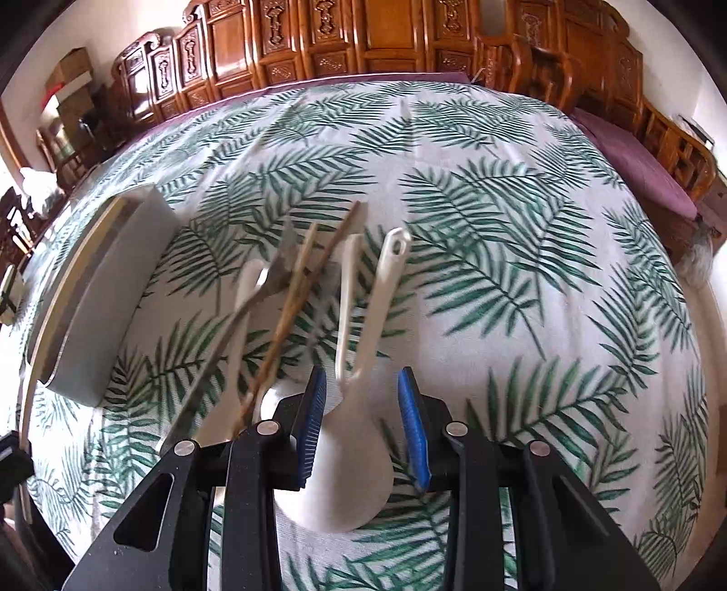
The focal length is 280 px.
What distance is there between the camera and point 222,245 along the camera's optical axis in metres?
0.20

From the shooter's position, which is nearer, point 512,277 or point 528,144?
point 512,277

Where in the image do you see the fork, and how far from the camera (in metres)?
(255, 296), 0.163 metres

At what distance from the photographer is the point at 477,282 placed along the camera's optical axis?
0.532 ft

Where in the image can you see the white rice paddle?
(350, 464)

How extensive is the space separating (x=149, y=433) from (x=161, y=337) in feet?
0.23

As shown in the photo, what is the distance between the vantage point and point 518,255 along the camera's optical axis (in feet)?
0.56

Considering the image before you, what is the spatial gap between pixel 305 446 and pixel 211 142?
0.45 meters

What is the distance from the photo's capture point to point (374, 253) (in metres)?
0.18

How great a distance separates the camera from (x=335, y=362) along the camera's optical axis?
5.72 inches

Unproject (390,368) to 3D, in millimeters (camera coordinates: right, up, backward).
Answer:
(14, -31, -142)

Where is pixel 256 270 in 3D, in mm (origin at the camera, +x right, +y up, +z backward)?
(-69, 24, -173)

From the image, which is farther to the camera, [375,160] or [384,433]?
[375,160]

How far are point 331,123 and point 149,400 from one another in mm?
349

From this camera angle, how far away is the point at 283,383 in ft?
0.46

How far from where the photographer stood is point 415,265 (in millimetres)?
173

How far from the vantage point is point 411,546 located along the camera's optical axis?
0.09 m

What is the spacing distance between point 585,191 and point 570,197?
0.120ft

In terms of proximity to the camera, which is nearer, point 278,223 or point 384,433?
point 384,433
